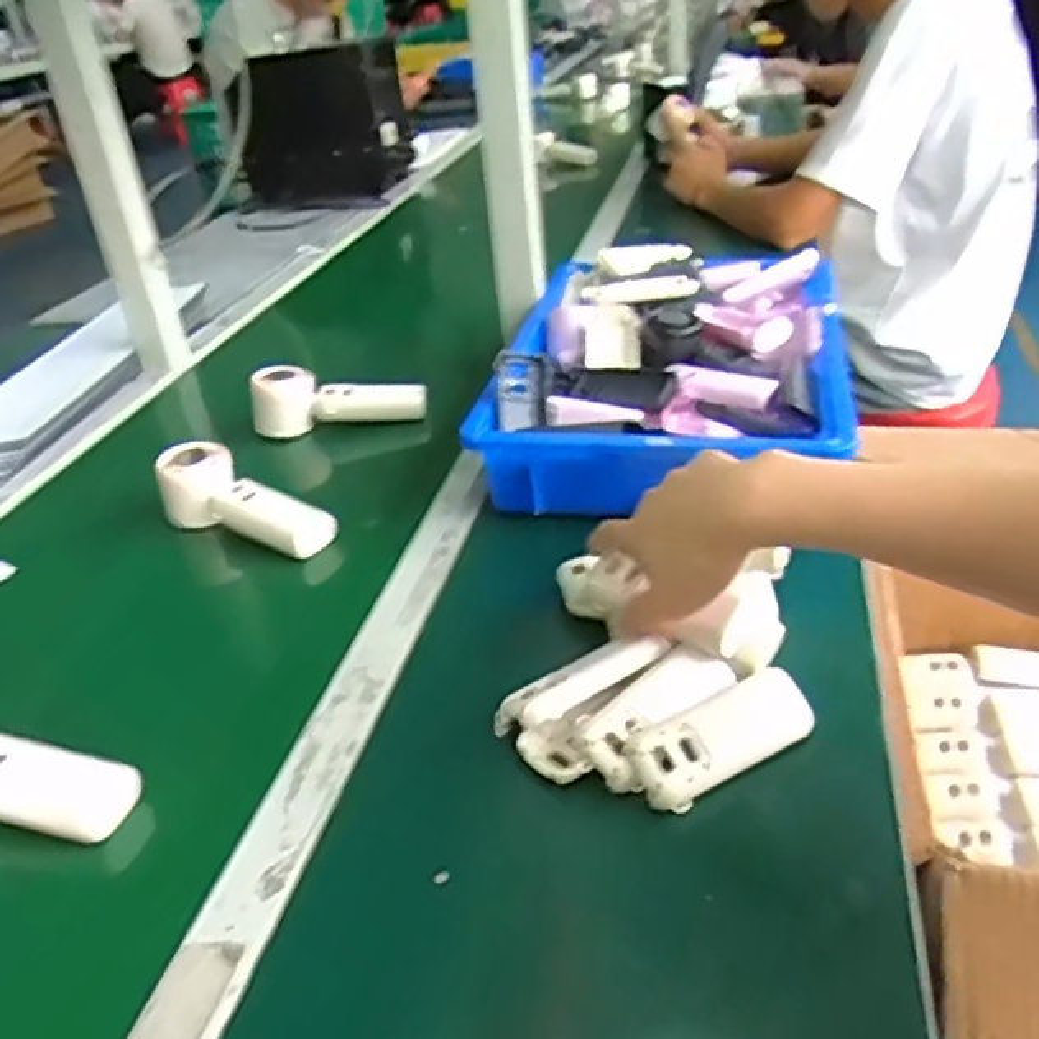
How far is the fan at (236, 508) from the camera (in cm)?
78.0
